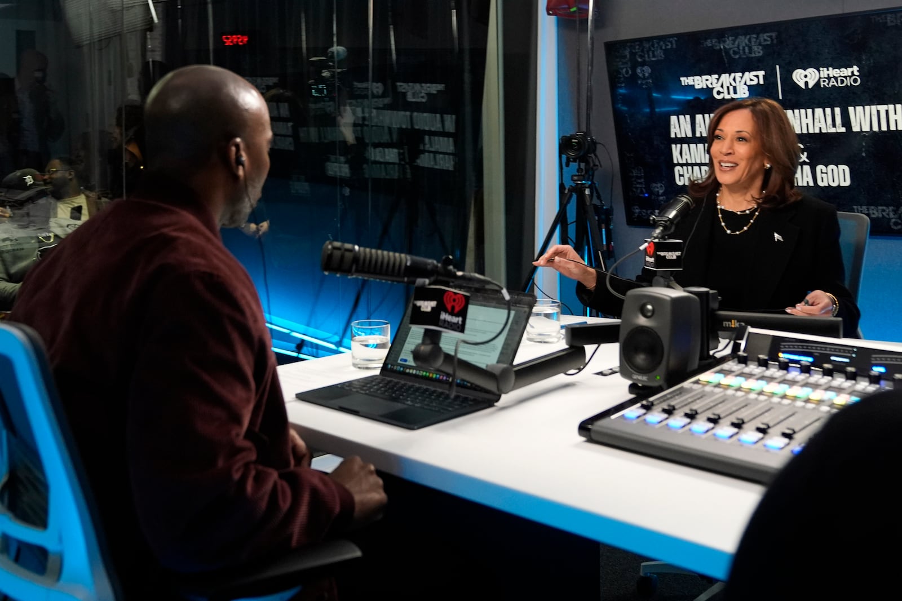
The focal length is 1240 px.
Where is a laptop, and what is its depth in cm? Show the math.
Pixel: (428, 385)
Edge pixels: (300, 400), (535, 300)
Apparent size = sqrt((535 - 300)^2 + (400 - 300)^2) = 255 px
Actual size: about 42.6 cm
Distance = focal length * actual size / apparent size = 1240 * 42.6 / 255 = 207.2 cm
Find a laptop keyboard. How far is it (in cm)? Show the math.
Pixel: (411, 393)
Edge pixels: (337, 384), (483, 404)
Apparent size = sqrt((483 - 337)^2 + (404 - 384)^2) = 147 px
Actual size: about 24.4 cm
Distance = focal length * actual size / apparent size = 1240 * 24.4 / 147 = 205.8 cm
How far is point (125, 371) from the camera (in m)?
1.578
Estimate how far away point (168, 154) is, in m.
1.713
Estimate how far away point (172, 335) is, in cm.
153.3
